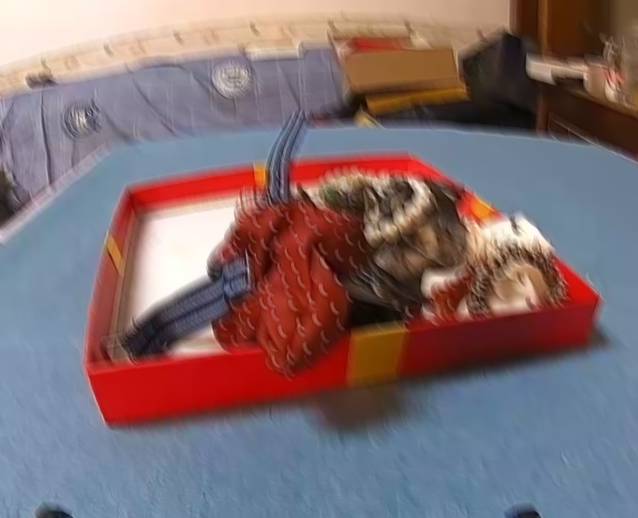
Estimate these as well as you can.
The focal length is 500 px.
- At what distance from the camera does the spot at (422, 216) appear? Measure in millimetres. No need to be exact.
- It's roughly 274 mm from the lens.
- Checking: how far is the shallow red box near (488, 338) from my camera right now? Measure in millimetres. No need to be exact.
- Maybe 227 mm.
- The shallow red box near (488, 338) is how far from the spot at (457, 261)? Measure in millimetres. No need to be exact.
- My estimate is 57 mm.
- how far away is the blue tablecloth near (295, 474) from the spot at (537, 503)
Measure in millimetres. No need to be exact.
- approx 95 mm
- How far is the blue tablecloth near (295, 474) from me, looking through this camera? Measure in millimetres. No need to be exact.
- Close to 172 mm.
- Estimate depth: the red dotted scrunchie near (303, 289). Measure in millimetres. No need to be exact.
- That's 188 mm.
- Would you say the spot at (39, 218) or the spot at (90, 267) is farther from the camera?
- The spot at (39, 218) is the more distant one.
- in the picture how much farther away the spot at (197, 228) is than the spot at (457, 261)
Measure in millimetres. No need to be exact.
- Depth difference is 112 mm.
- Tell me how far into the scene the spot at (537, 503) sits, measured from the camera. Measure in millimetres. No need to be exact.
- About 156 mm from the camera.
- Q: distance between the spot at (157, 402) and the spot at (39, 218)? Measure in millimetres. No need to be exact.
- Best guess: 340 mm.
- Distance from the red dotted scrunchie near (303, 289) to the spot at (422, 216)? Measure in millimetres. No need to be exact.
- Just about 113 mm.
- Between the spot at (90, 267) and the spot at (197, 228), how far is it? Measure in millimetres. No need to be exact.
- It comes to 90 mm.
